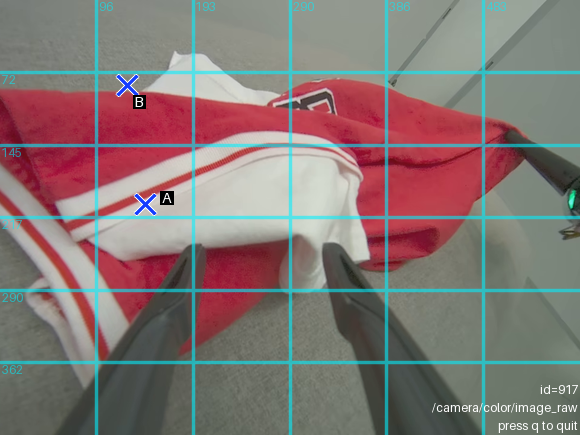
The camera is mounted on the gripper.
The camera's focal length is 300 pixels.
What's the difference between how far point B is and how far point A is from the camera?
About 3.0 in
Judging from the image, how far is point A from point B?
About 5.0 in
